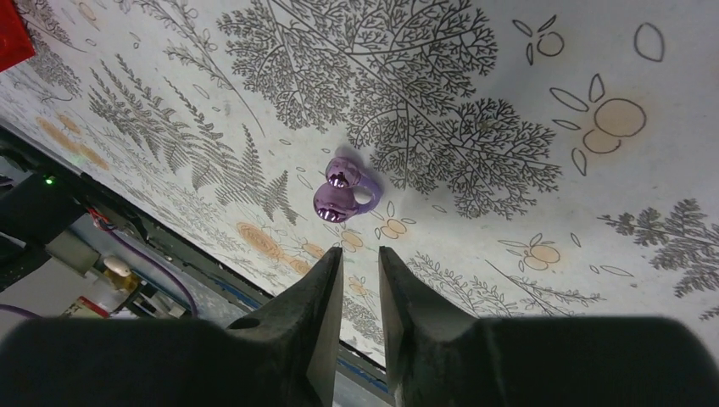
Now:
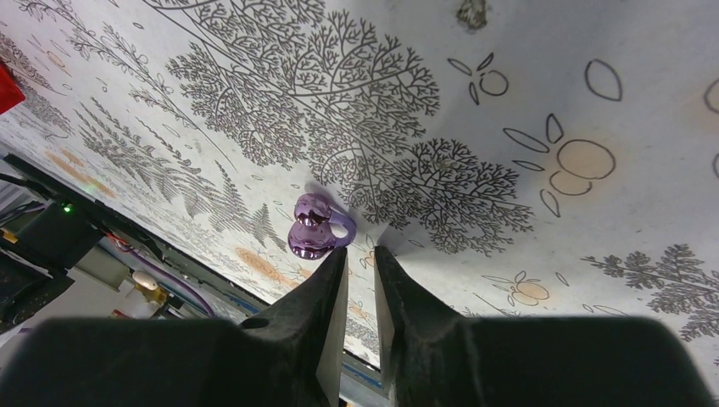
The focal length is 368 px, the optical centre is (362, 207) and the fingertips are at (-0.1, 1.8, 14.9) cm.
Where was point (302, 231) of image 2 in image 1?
[329, 193]
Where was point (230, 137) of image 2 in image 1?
[267, 98]
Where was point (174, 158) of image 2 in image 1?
[195, 122]
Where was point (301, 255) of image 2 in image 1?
[324, 217]
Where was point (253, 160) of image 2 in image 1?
[287, 123]
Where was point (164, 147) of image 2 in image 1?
[187, 109]
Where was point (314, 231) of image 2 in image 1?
[341, 195]
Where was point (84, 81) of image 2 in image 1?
[114, 37]
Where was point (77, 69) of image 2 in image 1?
[110, 23]
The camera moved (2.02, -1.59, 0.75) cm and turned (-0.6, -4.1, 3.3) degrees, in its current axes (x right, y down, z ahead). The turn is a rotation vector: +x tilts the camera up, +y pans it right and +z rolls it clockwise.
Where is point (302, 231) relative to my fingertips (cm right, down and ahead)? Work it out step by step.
In image 1: (329, 193)
Lens distortion: small
Without the rotation = (329, 193) rotated by (0.6, 4.1, -3.3) degrees = (355, 190)
Shift in x = 355 − 302 = 53 px
Pixels from centre = 355 − 362 = -7 px
Depth = (focal length × move right − pixels from centre × move ahead) / shift = (368 × 2.02 − (-7) × 0.75) / 53 = (743.36 − (-5.25)) / 53 = 748.61 / 53 = 14.1 cm
Right of the camera = (x − centre x) × depth / focal length = (302 − 362) × 14.1 / 368 = -2.3 cm
Down from the camera = (y − centre y) × depth / focal length = (231 − 207) × 14.1 / 368 = 0.9 cm
Offset = (right, down, depth) − fingertips = (-2.3, 0.9, 14.1) − (-0.1, 1.8, 14.9) = (-2.2, -0.9, -0.8) cm
Is that point where the fingertips would close? maybe
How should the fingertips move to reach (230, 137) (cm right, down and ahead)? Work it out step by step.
In image 1: (267, 98)
Lens distortion: small
Without the rotation = (267, 98) rotated by (0.6, 4.1, -3.3) degrees = (288, 100)
Shift in x = 288 − 230 = 58 px
Pixels from centre = 288 − 362 = -74 px
Depth = (focal length × move right − pixels from centre × move ahead) / shift = (368 × 2.02 − (-74) × 0.75) / 58 = (743.36 − (-55.5)) / 58 = 798.86 / 58 = 13.8 cm
Right of the camera = (x − centre x) × depth / focal length = (230 − 362) × 13.8 / 368 = -5.0 cm
Down from the camera = (y − centre y) × depth / focal length = (137 − 207) × 13.8 / 368 = -2.6 cm
Offset = (right, down, depth) − fingertips = (-5.0, -2.6, 13.8) − (-0.1, 1.8, 14.9) = (-4.9, -4.4, -1.1) cm
Is that point where the fingertips would close? no
